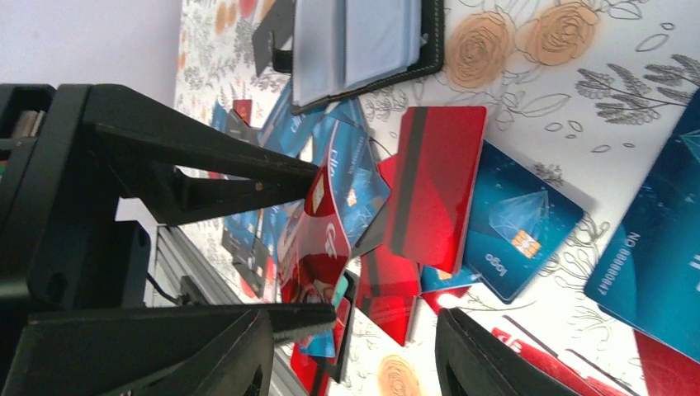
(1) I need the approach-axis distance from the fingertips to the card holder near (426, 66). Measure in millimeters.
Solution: 146 millimeters
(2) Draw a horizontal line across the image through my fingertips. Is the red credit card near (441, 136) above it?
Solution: yes
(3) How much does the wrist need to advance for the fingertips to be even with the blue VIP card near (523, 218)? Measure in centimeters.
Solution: 7.1 centimeters
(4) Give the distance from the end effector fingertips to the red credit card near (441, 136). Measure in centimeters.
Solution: 12.6 centimeters
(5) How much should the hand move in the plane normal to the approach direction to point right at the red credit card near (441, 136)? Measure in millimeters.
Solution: 43 millimeters to the right / 21 millimeters up
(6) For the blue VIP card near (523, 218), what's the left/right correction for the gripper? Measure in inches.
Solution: 2.9 inches to the right
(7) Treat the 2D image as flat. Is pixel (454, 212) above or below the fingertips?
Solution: above
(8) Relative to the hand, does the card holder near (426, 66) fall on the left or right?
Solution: right
